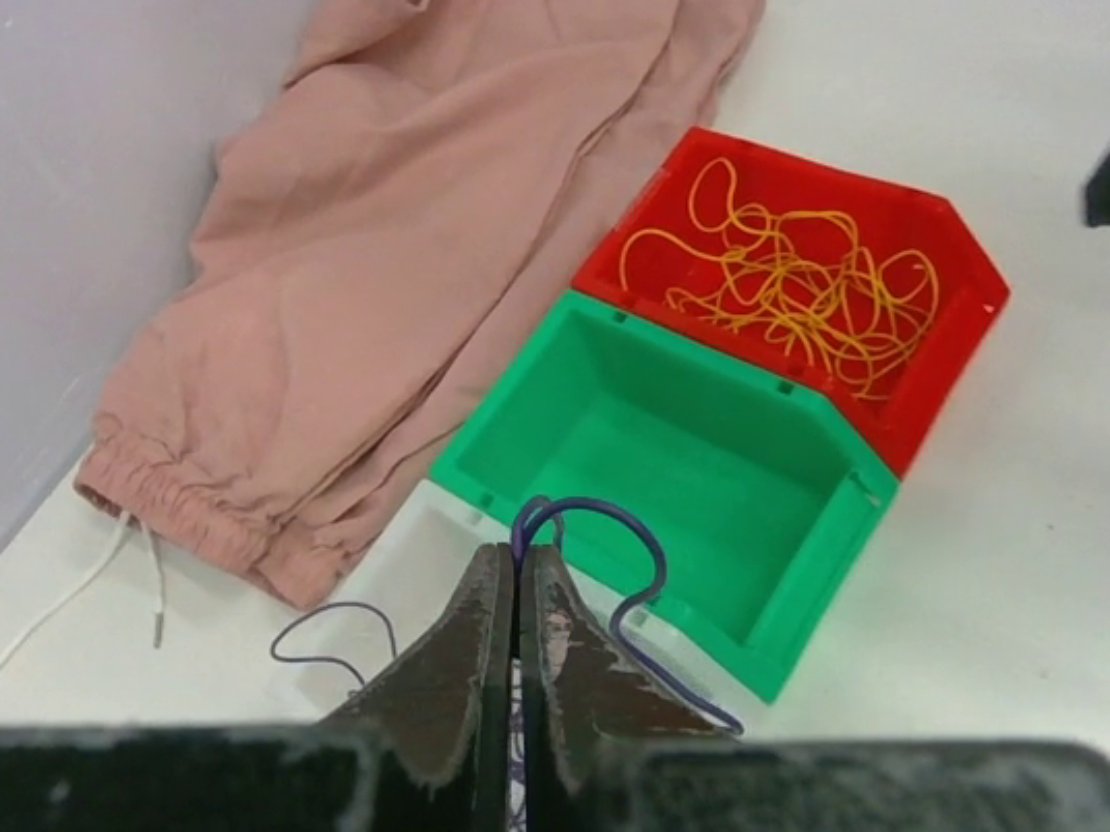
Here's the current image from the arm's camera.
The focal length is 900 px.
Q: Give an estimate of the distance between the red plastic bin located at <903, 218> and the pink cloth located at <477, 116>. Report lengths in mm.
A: about 302 millimeters
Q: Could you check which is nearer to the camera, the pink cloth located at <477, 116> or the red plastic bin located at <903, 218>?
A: the red plastic bin
